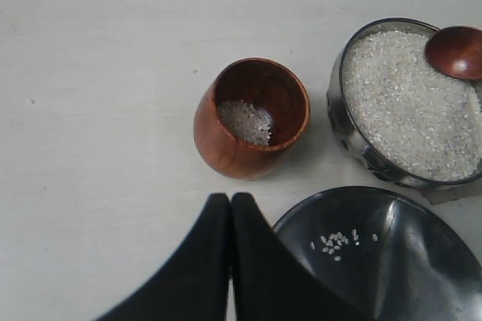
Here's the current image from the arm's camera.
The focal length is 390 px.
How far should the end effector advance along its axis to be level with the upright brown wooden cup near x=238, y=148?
11.7cm

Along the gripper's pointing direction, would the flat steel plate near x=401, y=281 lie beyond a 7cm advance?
yes

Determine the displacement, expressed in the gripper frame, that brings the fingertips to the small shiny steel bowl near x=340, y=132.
right by 8.4cm, down by 4.1cm and forward by 17.2cm

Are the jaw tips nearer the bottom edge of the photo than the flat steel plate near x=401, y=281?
no

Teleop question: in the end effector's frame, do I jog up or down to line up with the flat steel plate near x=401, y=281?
down

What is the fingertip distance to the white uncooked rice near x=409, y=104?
23.3cm

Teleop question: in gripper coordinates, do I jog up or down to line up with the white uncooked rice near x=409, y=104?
down

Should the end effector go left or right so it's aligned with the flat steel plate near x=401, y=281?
right

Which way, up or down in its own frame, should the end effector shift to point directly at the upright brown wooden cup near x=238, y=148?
down

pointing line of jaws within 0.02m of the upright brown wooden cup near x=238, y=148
no

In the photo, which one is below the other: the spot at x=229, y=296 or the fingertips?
the spot at x=229, y=296

